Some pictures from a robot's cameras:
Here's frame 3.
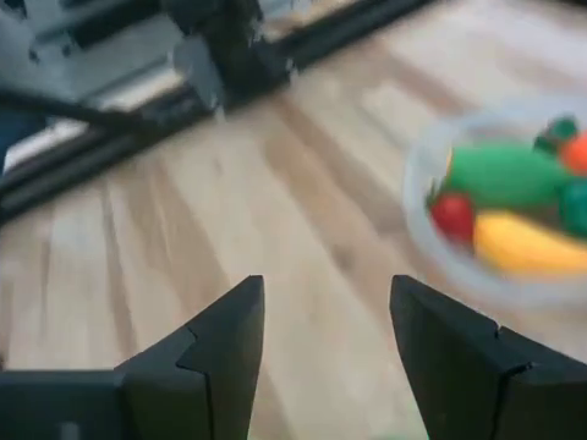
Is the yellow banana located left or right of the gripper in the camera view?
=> Right
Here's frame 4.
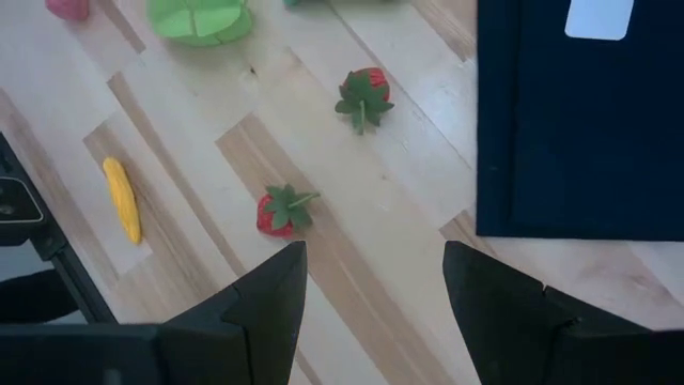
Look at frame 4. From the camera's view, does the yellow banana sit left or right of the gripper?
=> Left
